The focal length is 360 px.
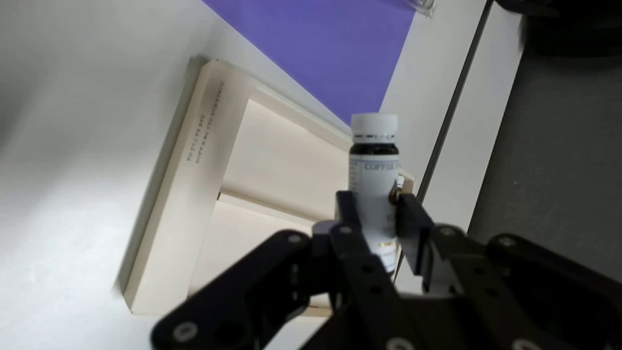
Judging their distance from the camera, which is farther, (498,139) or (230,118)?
(498,139)

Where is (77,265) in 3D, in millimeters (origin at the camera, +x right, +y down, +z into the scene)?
(-154, 58, 233)

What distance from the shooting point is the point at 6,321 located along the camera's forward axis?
0.21 m

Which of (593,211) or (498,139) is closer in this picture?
(593,211)

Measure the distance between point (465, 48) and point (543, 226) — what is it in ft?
0.98

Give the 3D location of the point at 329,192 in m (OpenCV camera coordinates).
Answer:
(0.017, 0.017, 0.374)

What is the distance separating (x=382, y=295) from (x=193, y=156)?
7.68 inches

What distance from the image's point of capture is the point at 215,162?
0.26m

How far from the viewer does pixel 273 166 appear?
0.33 metres

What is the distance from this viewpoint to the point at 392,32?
1.414ft

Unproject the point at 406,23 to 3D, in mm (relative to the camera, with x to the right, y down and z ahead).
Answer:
(116, -193, 447)

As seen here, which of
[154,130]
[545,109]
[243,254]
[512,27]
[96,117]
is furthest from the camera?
[512,27]

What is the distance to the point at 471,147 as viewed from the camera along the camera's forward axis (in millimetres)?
583

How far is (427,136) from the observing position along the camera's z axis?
1.630 ft

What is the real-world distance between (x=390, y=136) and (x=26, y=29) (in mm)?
219

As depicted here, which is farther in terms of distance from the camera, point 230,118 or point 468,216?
point 468,216

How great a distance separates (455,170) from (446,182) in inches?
1.19

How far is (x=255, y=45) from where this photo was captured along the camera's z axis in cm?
30.9

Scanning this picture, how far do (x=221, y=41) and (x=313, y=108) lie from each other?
109 mm

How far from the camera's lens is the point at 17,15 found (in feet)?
0.68

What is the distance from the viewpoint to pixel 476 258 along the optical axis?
0.340 feet

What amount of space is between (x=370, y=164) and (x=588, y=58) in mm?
640

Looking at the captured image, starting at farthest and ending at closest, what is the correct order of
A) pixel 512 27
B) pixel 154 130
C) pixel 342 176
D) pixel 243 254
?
pixel 512 27 > pixel 342 176 > pixel 243 254 > pixel 154 130
